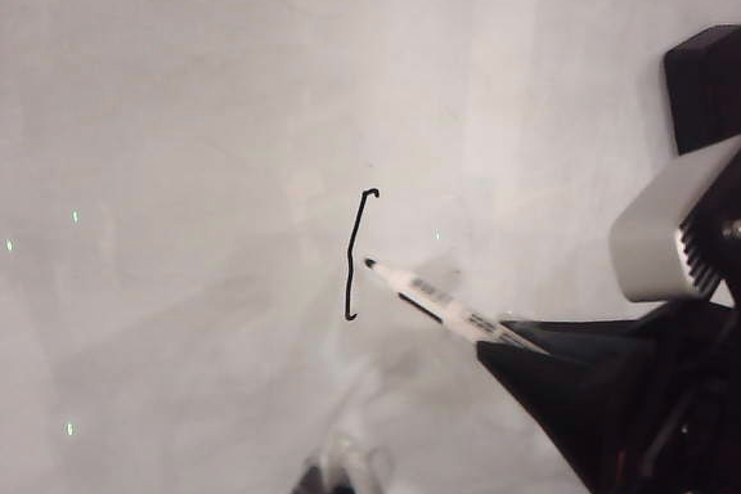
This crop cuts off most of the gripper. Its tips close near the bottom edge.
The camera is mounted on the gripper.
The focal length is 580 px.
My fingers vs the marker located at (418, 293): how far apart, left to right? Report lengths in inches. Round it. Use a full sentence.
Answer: To line the gripper up with the marker located at (418, 293), it needs to move 1in right.
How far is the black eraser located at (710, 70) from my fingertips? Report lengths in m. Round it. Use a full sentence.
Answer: The black eraser located at (710, 70) is located 0.37m from the end effector's fingertips.
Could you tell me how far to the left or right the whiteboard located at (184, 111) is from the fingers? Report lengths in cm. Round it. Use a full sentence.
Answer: For the fingers to line up with the whiteboard located at (184, 111), the hand should shift 8cm left.
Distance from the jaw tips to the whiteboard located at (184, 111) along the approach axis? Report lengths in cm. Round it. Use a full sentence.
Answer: The approach-axis offset between the TCP and the whiteboard located at (184, 111) is 20cm.
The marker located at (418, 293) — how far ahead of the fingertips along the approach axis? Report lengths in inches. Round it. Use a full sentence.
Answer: Depth-wise, along the approach, the marker located at (418, 293) lies in front of the fingers by 7in.
